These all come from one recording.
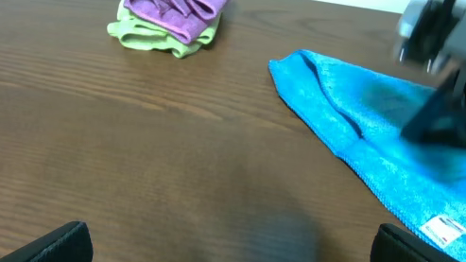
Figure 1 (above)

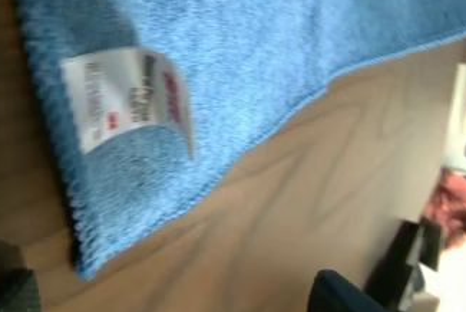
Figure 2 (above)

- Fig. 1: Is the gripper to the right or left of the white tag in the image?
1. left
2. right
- 1
